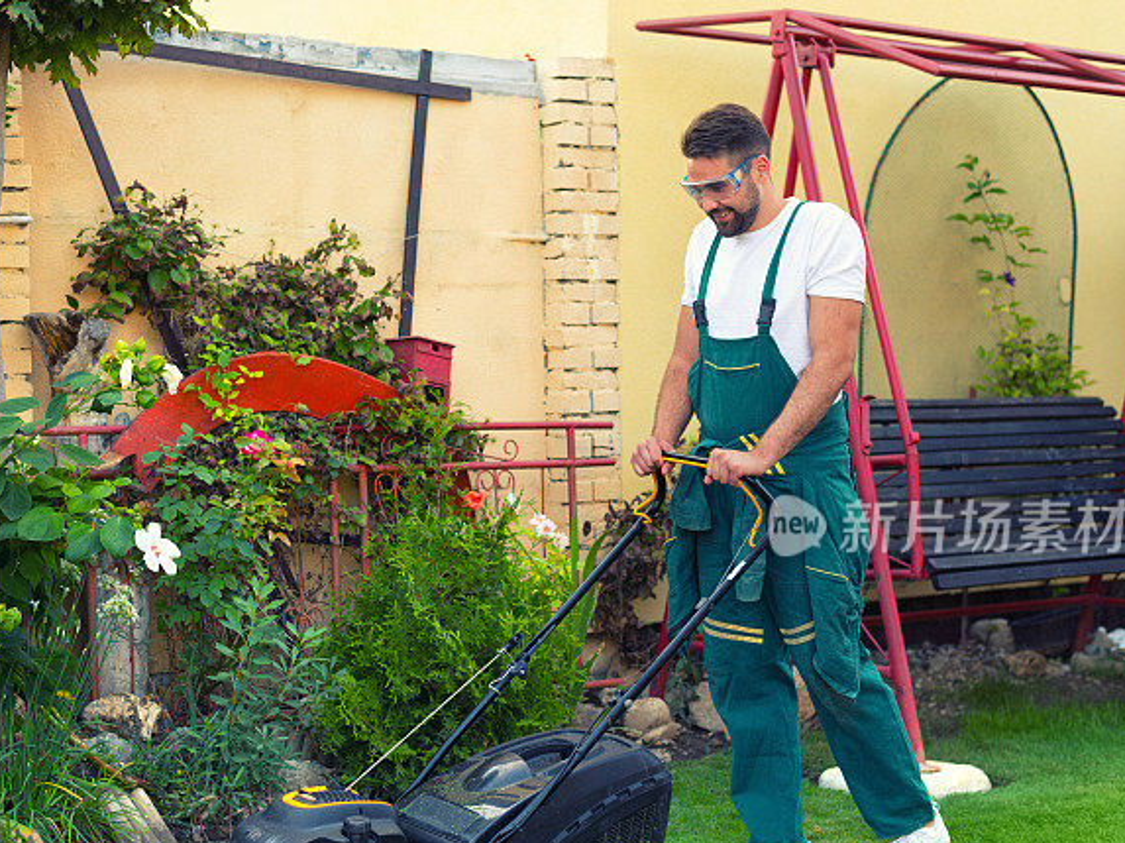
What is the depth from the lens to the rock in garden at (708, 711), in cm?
621.9
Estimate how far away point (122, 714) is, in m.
4.762
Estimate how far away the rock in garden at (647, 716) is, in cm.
610.5
